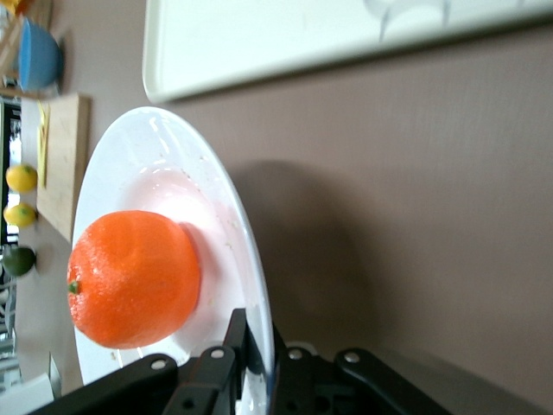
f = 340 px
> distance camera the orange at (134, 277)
15.7 cm
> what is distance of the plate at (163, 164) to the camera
19.2 cm
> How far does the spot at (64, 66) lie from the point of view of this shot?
66.7 cm
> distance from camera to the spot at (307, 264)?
20.2 cm
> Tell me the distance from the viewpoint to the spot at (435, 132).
14.9 cm
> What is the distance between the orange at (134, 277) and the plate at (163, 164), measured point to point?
6.7 cm
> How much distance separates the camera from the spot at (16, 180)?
82.9 cm
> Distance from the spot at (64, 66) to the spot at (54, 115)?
10.1 cm
